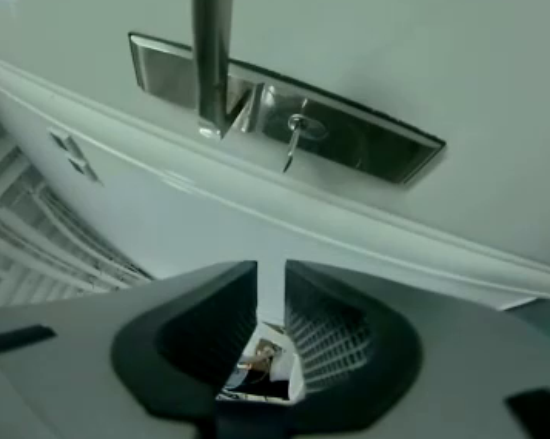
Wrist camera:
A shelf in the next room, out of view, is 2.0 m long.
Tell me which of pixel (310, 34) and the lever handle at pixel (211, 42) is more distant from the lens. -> Pixel (310, 34).
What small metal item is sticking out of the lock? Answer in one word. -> Key
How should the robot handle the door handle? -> Grip the lever firmly but gently, and avoid knocking anything that sticks out near it.
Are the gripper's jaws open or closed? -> Slightly open
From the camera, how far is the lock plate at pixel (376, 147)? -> 20.6 centimetres.
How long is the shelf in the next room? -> The shelf in the next room is 2.0 m long.
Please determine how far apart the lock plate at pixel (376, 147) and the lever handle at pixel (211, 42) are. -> 17.3 centimetres.
